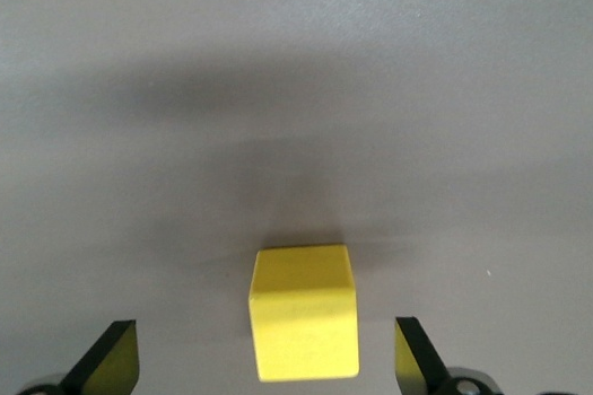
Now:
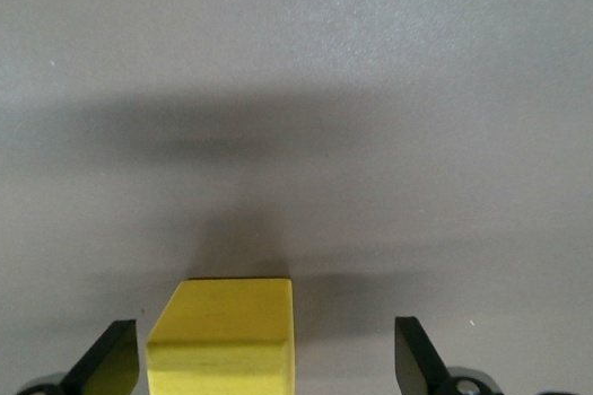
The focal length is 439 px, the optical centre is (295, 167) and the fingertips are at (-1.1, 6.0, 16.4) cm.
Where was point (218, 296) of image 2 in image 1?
[292, 260]
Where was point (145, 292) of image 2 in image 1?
[228, 261]
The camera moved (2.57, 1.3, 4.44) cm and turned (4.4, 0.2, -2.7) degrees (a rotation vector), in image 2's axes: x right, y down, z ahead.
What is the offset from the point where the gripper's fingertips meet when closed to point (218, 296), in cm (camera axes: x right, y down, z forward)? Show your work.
Match in image 1: (292, 260)
Lens distortion: small
Without the rotation = (292, 260) rotated by (-4.4, -0.2, 2.7) degrees = (285, 296)
Parallax in x = 285 - 218 = 67 px
Pixels from centre = 285 - 295 = -10 px
Depth = (focal length · move right - pixels from centre · move ahead) / parallax = (439 · 2.57 - (-10) · 4.44) / 67 = (1128.23 - (-44.4)) / 67 = 1172.63 / 67 = 17.5 cm
Right of the camera = (x - centre x) · depth / focal length = (218 - 295) · 17.5 / 439 = -3.1 cm
Down from the camera = (y - centre y) · depth / focal length = (296 - 167) · 17.5 / 439 = 5.1 cm
Offset = (right, down, depth) - fingertips = (-3.1, 5.1, 17.5) - (-1.1, 6.0, 16.4) = (-2.0, -0.9, 1.1) cm
If I closed now, would that point be between the fingertips? maybe
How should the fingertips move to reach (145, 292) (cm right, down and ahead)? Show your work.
Match in image 1: (228, 261)
Lens distortion: small
Without the rotation = (228, 261) rotated by (-4.4, -0.2, 2.7) degrees = (220, 294)
Parallax in x = 220 - 145 = 75 px
Pixels from centre = 220 - 295 = -75 px
Depth = (focal length · move right - pixels from centre · move ahead) / parallax = (439 · 2.57 - (-75) · 4.44) / 75 = (1128.23 - (-333)) / 75 = 1461.23 / 75 = 19.5 cm
Right of the camera = (x - centre x) · depth / focal length = (145 - 295) · 19.5 / 439 = -6.7 cm
Down from the camera = (y - centre y) · depth / focal length = (292 - 167) · 19.5 / 439 = 5.6 cm
Offset = (right, down, depth) - fingertips = (-6.7, 5.6, 19.5) - (-1.1, 6.0, 16.4) = (-5.6, -0.4, 3.1) cm
If I closed now, would that point be between the fingertips? no
